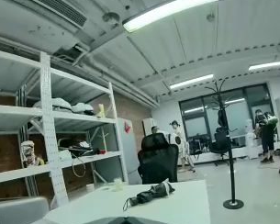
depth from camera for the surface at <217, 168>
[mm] 3587 millimeters.
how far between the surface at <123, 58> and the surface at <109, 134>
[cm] 183.1 centimeters.
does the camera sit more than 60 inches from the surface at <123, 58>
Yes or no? Yes.
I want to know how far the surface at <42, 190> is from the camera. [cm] 120.1 centimeters.
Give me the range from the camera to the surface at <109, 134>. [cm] 197.3 centimeters.
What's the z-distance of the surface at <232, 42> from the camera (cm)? 286.1 centimeters.
